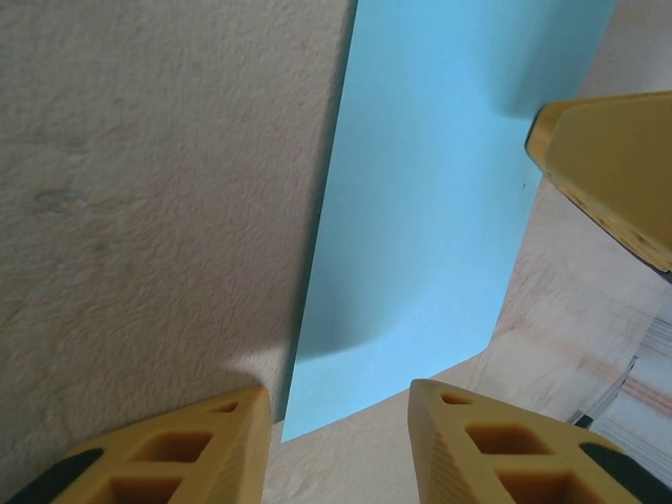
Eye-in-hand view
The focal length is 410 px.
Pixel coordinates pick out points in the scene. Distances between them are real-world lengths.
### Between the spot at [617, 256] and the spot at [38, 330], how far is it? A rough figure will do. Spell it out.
thirty-one centimetres

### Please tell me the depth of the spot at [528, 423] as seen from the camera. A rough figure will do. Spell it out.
seven centimetres

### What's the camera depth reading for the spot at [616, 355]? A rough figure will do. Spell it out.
forty-six centimetres

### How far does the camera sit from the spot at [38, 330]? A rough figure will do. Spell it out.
six centimetres

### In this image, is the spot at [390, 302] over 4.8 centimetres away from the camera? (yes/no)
yes

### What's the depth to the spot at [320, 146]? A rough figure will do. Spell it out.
eight centimetres

